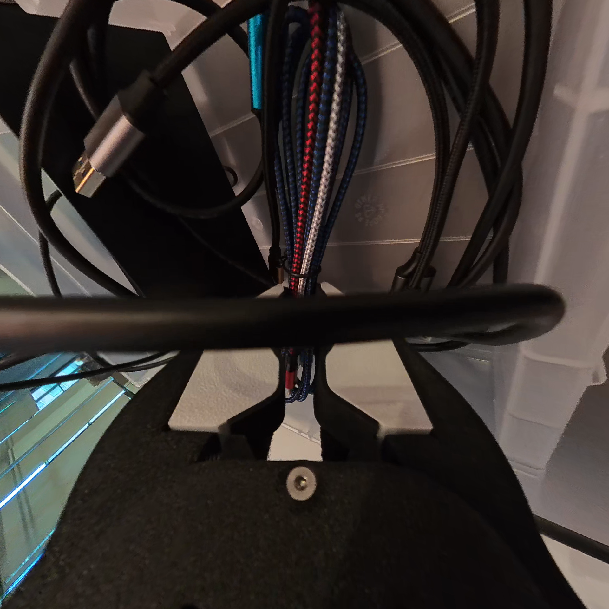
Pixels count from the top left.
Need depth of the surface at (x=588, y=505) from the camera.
approximately 7.0 inches
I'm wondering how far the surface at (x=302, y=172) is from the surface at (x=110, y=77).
approximately 3.1 inches
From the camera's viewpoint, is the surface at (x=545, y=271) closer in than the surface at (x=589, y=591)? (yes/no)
yes
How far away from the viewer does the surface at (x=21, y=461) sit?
approximately 161.1 inches
